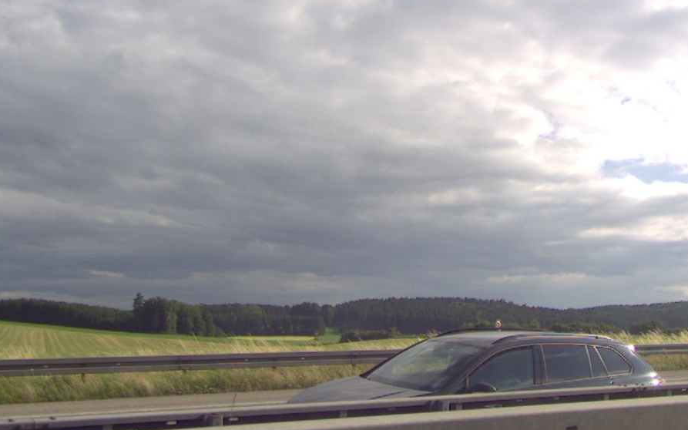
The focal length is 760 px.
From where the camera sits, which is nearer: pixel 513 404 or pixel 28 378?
pixel 513 404

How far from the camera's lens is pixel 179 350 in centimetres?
1569

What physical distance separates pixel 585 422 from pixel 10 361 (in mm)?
10943

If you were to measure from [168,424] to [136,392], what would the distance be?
4.46m

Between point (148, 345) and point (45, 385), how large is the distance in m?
2.90

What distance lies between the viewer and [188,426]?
9.91m

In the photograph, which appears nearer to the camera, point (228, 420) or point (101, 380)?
point (228, 420)

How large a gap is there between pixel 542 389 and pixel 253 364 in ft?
40.1

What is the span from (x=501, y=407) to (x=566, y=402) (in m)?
0.56

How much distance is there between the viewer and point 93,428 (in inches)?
393

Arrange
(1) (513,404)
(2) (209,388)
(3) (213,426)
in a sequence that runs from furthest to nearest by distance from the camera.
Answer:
(2) (209,388), (3) (213,426), (1) (513,404)

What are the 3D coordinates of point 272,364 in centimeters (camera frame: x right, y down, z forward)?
(-157, 316, 1651)

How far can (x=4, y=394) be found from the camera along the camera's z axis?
542 inches

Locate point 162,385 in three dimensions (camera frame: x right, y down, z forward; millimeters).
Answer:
(-3613, 3285, 15139)

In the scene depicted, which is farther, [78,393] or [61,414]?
[78,393]

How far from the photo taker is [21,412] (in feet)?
36.5

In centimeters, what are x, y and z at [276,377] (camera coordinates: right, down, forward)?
(-145, 338, 1627)

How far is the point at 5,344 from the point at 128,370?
2.37m

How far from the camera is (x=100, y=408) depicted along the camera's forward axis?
11.6 meters

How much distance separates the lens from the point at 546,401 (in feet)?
16.7

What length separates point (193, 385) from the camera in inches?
606

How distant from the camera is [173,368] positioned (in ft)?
52.6

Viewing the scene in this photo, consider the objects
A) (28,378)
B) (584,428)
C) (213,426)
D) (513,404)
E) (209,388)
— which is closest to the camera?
(513,404)
